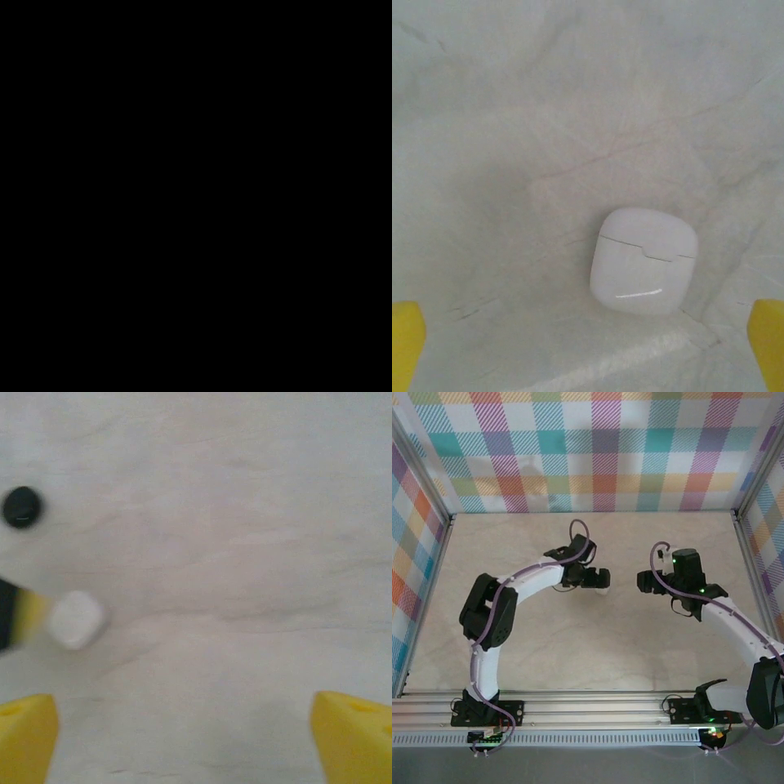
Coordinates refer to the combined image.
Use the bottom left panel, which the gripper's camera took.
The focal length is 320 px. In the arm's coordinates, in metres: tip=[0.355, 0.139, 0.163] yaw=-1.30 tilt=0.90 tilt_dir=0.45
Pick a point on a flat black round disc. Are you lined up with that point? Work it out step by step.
Flat black round disc: pixel (21, 506)
Where the gripper would land if it went straight down: (231, 722)
Gap right in the picture ≈ -0.201 m
Gap up in the picture ≈ 0.211 m
Picture right, in the arm's axes = (cos(yaw), sin(yaw)) = (cos(-1.30), sin(-1.30)) = (0.267, -0.964)
Picture up, in the arm's axes = (-sin(yaw), cos(yaw)) = (0.964, 0.267)
Move = gap right * picture right + gap up * picture up = -0.201 * (0.267, -0.964) + 0.211 * (0.964, 0.267) = (0.150, 0.250) m
Target = tip + move = (0.355, 0.139) + (0.150, 0.250) = (0.505, 0.389) m
Distance to move = sqrt(0.150^2 + 0.250^2) = 0.292 m
Lined up (within 0.02 m)? 0.292 >= 0.02, so no
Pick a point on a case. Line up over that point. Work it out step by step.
Case: pixel (74, 619)
Where the gripper would land if it went straight down: (231, 722)
Gap right in the picture ≈ -0.133 m
Gap up in the picture ≈ 0.088 m
Picture right, in the arm's axes = (cos(yaw), sin(yaw)) = (cos(-1.30), sin(-1.30)) = (0.267, -0.964)
Picture up, in the arm's axes = (-sin(yaw), cos(yaw)) = (0.964, 0.267)
Move = gap right * picture right + gap up * picture up = -0.133 * (0.267, -0.964) + 0.088 * (0.964, 0.267) = (0.049, 0.152) m
Target = tip + move = (0.355, 0.139) + (0.049, 0.152) = (0.404, 0.291) m
Distance to move = sqrt(0.049^2 + 0.152^2) = 0.160 m
Lined up before moving (within 0.02 m)? 0.160 >= 0.02, so no
